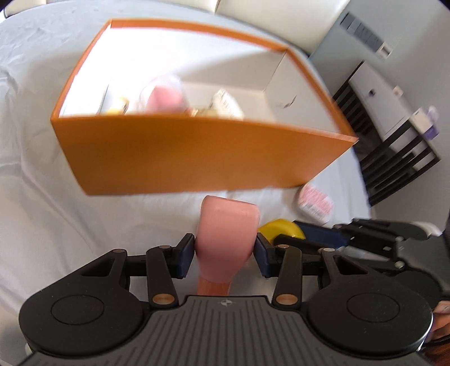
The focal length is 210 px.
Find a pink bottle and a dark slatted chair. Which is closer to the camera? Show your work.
Pink bottle: pixel (226, 230), depth ≈ 13.1 cm
Dark slatted chair: pixel (394, 168), depth ≈ 75.1 cm
Depths: 13.1 < 75.1
Closer to the camera: pink bottle
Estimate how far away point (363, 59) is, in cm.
77.7
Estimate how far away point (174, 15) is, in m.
0.539
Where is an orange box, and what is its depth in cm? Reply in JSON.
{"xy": [196, 152], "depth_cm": 17.8}
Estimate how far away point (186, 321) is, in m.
0.051
